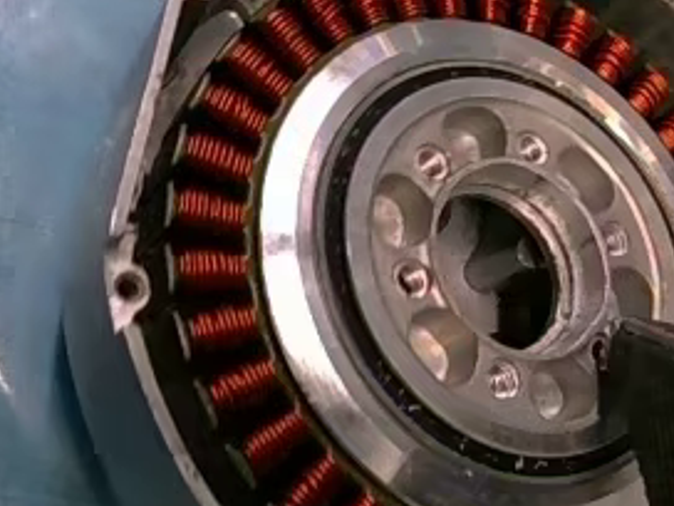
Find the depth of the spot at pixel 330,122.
112 mm.
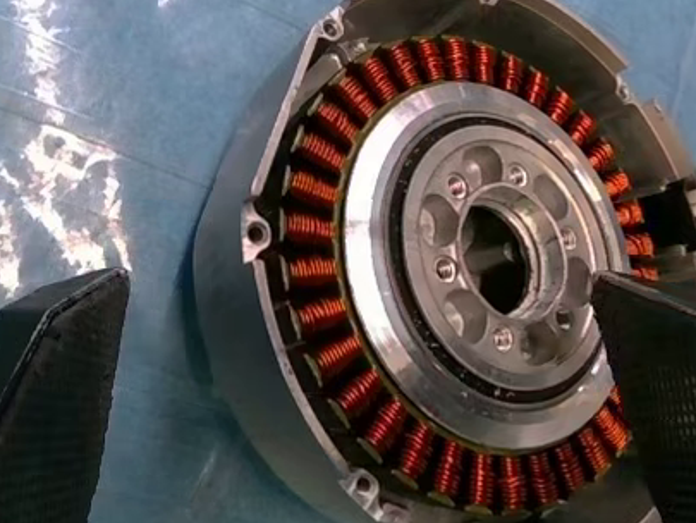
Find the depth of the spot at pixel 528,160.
128 mm.
